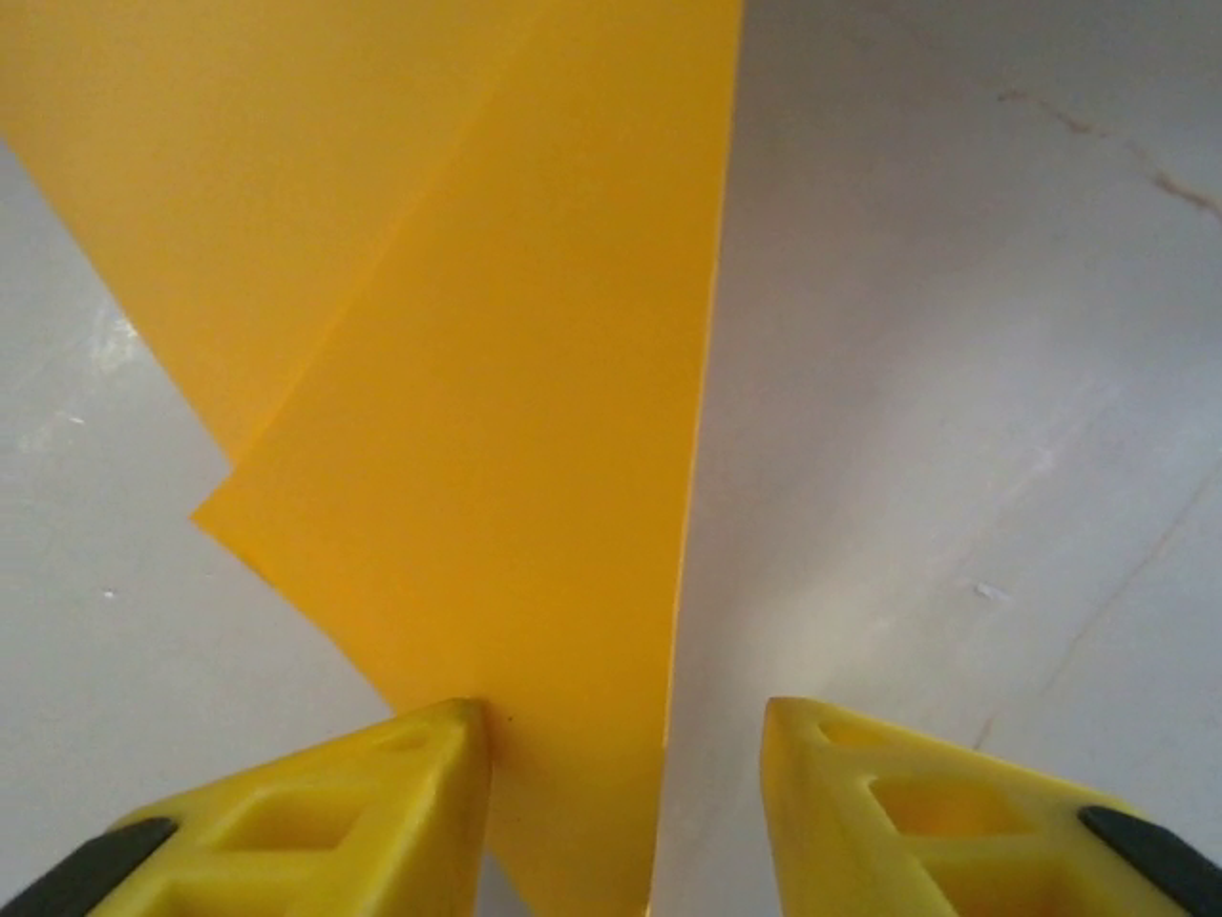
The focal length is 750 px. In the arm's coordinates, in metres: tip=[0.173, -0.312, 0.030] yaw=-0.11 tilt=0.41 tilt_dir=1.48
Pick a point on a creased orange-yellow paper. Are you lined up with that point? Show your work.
Creased orange-yellow paper: pixel (461, 495)
Where the gripper would land: (624, 730)
Error right in the picture ≈ -0.020 m
Error up in the picture ≈ 0.030 m
Picture right, in the arm's axes = (cos(yaw), sin(yaw)) = (cos(-0.11), sin(-0.11)) = (0.994, -0.110)
Picture up, in the arm's axes = (-sin(yaw), cos(yaw)) = (0.110, 0.994)
Move = error right · picture right + error up · picture up = -0.020 · (0.994, -0.110) + 0.030 · (0.110, 0.994) = (-0.017, 0.032) m
Target = tip + move = (0.173, -0.312) + (-0.017, 0.032) = (0.156, -0.280) m
Length of the move = √((-0.017)² + 0.032²) = 0.036 m
Lined up (within 0.02 m)? 0.036 ≥ 0.02, so no
